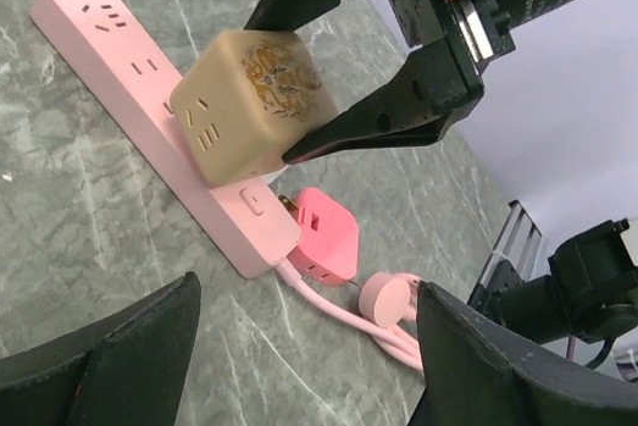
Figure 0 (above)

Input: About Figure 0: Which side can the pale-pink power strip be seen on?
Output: Left.
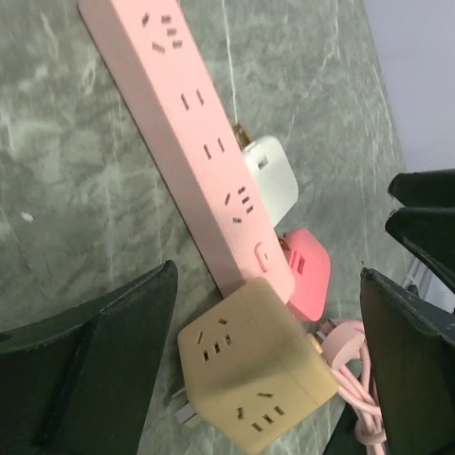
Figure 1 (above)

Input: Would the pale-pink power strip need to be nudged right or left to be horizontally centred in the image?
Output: Right.
